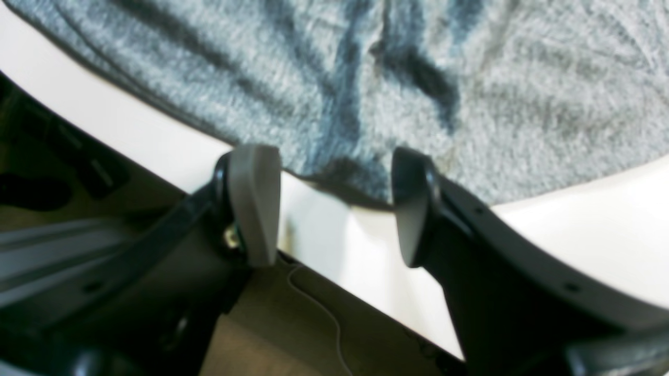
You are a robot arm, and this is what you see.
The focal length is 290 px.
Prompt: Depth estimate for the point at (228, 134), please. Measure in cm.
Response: 15.2 cm

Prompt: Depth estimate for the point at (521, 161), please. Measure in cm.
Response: 15.0 cm

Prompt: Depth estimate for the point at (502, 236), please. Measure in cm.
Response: 6.6 cm

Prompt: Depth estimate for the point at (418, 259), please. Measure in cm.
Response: 9.1 cm

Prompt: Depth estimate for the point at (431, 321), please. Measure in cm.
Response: 16.0 cm

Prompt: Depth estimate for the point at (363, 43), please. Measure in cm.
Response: 14.6 cm

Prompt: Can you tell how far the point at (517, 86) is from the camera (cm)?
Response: 14.9 cm

